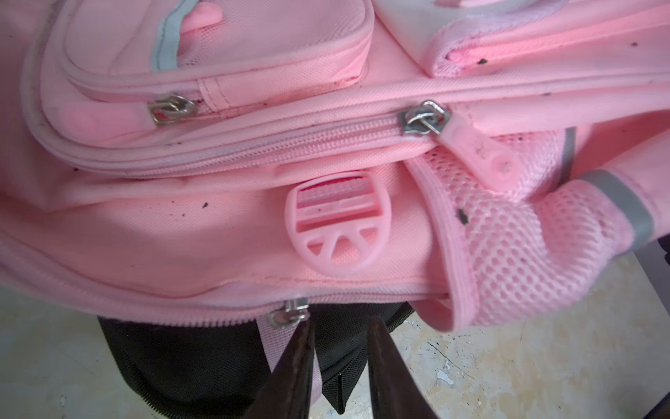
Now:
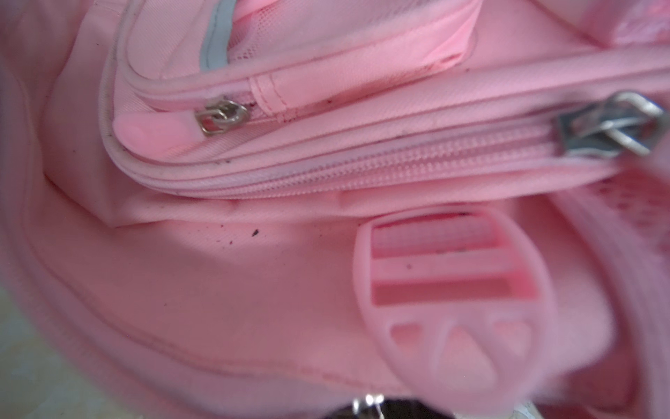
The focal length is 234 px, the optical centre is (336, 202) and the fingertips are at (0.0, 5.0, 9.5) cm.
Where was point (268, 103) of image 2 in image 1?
[213, 101]
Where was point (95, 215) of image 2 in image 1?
[26, 202]
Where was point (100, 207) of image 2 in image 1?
[31, 195]
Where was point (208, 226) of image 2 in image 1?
[159, 203]
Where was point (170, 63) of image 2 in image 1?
[118, 61]
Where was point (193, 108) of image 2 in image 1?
[144, 100]
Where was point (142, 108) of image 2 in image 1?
[83, 99]
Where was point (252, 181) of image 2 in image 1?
[202, 158]
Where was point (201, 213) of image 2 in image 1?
[153, 190]
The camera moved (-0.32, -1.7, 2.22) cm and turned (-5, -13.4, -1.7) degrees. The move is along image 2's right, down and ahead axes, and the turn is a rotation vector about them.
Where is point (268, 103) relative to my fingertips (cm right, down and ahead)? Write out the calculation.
Same point in image 1: (213, 101)
Lens distortion: small, but non-square pixels can throw off triangulation
Depth: about 7.7 cm
Right of the camera: about -2.3 cm
Down from the camera: about -3.1 cm
Offset = (right, down, depth) - fingertips = (-2.3, -3.1, 7.7) - (0.0, 5.0, 9.5) = (-2.3, -8.1, -1.8) cm
If I closed now, would that point be between the fingertips? no
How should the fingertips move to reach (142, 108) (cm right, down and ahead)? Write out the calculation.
Same point in image 1: (83, 99)
Lens distortion: small
Corrected for the turn = (83, 99) rotated by (5, 13.4, 1.7) degrees = (175, 90)
Disparity in x = 175 - 142 = 33 px
Pixels from centre = 175 - 336 = -161 px
Depth = (focal length * move right - pixels from centre * move ahead) / disparity = (234 * (-0.32) - (-161) * 2.22) / 33 = (-74.88 - (-357.42)) / 33 = 282.54 / 33 = 8.6 cm
Right of the camera: about -7.1 cm
Down from the camera: about -3.2 cm
Offset = (right, down, depth) - fingertips = (-7.1, -3.2, 8.6) - (0.0, 5.0, 9.5) = (-7.1, -8.2, -0.9) cm
If I closed now, would that point be between the fingertips? no
